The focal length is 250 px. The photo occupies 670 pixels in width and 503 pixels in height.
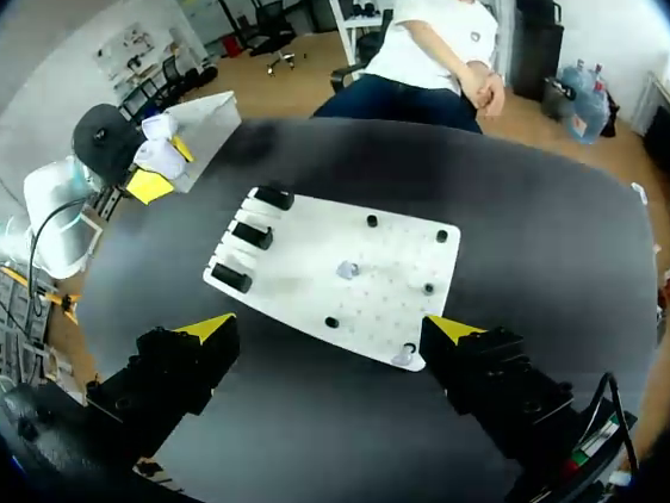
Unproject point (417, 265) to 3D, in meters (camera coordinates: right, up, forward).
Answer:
(0.085, -0.015, 0.252)

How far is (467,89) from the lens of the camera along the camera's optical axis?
1.979 ft

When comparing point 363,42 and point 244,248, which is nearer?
point 244,248

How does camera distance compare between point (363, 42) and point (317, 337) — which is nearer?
point (317, 337)

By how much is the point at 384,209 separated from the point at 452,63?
0.704 meters

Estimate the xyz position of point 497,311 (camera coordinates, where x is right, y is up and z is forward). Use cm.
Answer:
(16.3, -6.4, 21.3)

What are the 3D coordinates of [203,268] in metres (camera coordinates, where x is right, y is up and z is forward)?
(-0.193, -0.028, 0.336)

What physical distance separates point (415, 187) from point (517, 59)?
73.97 inches

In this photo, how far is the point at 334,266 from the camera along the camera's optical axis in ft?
0.908

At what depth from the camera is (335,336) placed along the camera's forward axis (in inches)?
9.62

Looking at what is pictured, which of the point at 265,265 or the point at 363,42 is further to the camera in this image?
the point at 363,42

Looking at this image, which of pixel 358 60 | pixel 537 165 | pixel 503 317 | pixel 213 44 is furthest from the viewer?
pixel 213 44

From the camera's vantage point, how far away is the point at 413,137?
337 millimetres

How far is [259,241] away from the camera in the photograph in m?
0.286

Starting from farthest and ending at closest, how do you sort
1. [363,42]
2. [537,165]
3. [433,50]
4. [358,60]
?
[358,60] → [363,42] → [433,50] → [537,165]

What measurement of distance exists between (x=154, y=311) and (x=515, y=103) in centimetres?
216.2

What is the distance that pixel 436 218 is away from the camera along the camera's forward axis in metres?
0.274

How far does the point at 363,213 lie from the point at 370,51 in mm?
1831

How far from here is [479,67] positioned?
24.83 inches

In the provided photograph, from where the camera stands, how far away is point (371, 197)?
31.0 cm

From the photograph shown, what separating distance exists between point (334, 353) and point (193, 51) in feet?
15.242

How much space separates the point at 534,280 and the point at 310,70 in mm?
2579

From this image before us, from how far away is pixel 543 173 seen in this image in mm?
253
